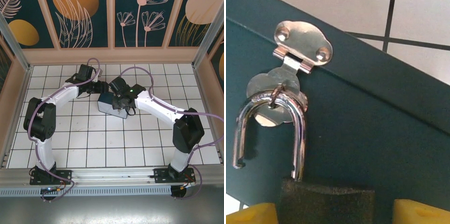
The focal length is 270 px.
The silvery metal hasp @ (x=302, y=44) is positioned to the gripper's left.
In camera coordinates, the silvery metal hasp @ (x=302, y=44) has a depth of ten centimetres.
